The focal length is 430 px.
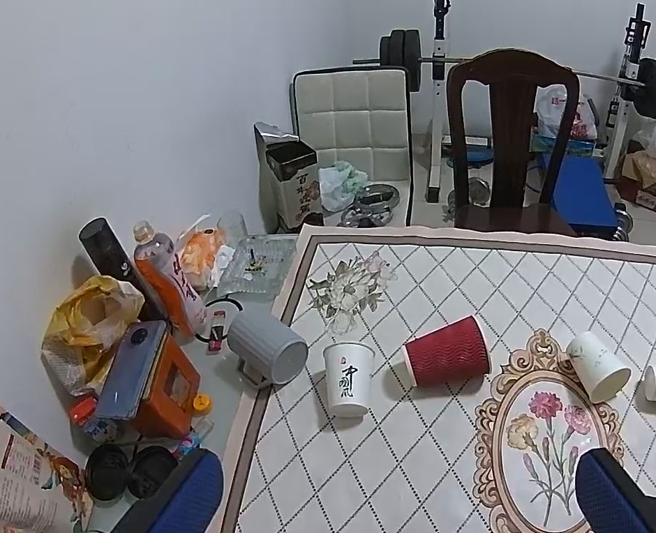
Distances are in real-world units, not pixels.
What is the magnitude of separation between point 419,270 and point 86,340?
56.1 cm

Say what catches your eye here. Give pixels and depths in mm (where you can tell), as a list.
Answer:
- dark wooden chair (509, 139): 1234 mm
- yellow bag (91, 320): 568 mm
- red ribbed cup (446, 351): 535 mm
- orange box (164, 386): 549 mm
- grey ribbed cup (269, 348): 584 mm
- snack packet (28, 481)

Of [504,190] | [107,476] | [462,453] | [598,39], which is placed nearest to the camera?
[462,453]

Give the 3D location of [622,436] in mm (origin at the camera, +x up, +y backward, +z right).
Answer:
(-226, -451, 400)

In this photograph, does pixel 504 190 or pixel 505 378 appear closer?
pixel 505 378

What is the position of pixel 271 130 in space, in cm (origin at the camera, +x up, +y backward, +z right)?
(42.1, -127.4, -18.1)

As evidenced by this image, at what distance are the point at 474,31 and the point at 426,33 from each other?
25.3 centimetres

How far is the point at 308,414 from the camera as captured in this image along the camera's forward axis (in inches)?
22.78

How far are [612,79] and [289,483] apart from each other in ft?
7.226

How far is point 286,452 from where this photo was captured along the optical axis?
21.31 inches

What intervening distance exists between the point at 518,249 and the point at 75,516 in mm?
879

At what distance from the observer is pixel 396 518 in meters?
0.447

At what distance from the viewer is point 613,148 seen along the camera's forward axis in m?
1.893

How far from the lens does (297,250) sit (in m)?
0.840

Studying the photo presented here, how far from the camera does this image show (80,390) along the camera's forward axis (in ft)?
1.793

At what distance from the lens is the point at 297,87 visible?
1429mm

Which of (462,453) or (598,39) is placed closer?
(462,453)

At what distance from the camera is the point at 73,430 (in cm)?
56.8
